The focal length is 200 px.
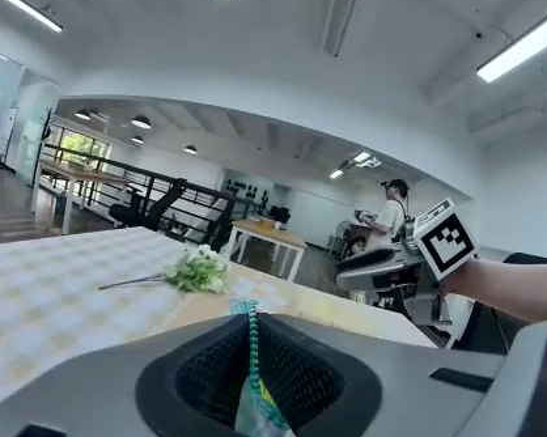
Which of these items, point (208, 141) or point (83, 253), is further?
point (208, 141)

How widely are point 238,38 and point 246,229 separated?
3.114m

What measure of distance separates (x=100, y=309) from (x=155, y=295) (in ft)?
0.409

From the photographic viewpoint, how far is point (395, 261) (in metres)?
0.246

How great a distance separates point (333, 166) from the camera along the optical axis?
16.262 ft

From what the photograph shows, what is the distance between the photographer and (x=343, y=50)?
2592 millimetres

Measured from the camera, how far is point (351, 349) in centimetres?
6.7

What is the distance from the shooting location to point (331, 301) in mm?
600

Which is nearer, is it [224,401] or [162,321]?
[224,401]

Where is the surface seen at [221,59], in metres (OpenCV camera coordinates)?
(-0.760, -2.569, 2.607)

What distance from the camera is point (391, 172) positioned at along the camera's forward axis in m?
4.724

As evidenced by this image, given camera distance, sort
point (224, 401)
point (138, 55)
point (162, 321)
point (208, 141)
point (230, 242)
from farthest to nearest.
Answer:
point (208, 141) > point (138, 55) > point (230, 242) > point (162, 321) > point (224, 401)

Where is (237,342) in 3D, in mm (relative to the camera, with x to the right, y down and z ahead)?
(-17, 61, 87)

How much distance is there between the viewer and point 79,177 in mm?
1799

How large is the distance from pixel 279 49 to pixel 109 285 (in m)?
3.658

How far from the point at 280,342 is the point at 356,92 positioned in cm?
351.6

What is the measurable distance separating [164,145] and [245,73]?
3163 mm

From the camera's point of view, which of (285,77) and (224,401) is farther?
(285,77)

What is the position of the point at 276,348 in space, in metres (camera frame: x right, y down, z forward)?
(0.003, 0.061, 0.083)

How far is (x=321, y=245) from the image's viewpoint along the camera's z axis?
5165 millimetres

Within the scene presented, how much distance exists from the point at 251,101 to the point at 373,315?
3006mm

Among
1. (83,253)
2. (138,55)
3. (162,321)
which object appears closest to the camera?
(162,321)

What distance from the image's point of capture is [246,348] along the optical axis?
94 millimetres
